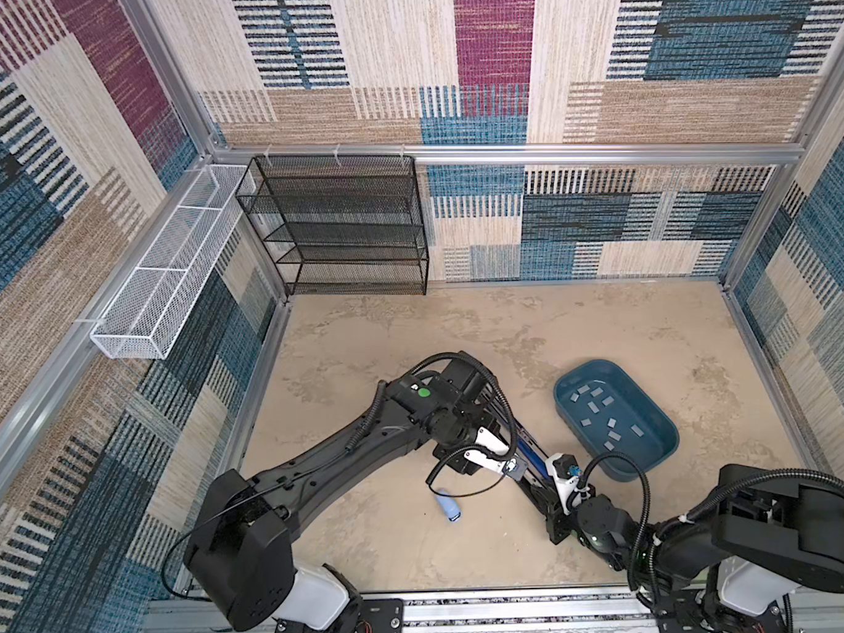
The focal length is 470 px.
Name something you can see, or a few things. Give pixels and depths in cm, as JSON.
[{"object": "teal plastic tray", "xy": [610, 411], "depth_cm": 99.3}, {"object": "white wire mesh basket", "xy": [138, 321], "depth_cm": 71.2}, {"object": "black wire mesh shelf", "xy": [332, 224], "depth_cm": 112.3}]
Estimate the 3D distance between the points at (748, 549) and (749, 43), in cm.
83.2
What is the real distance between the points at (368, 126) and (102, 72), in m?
0.410
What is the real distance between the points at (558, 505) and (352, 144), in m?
0.797
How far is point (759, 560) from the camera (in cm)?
47.6
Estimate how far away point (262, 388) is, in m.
1.064
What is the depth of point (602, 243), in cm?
119.1
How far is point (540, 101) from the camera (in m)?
0.900
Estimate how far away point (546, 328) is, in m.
1.156
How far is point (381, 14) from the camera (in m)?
0.774
